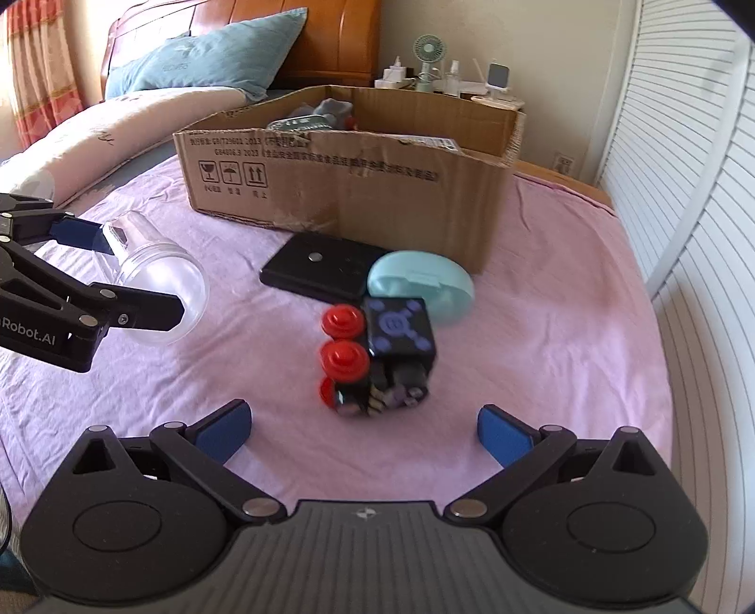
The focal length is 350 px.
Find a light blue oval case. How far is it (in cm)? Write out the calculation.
Pixel: (433, 278)
Edge pixels: (376, 261), (471, 306)
Span in pixels = sqrt((471 - 376)**2 + (306 - 261)**2) = 105 px
Physical span ~ 5.9 cm
Distance from the camera = focal length * physical span / span in pixels = 350 * 5.9 / 105 = 19.7 cm
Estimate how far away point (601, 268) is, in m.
0.23
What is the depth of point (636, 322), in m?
0.19
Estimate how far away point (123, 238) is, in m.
0.16
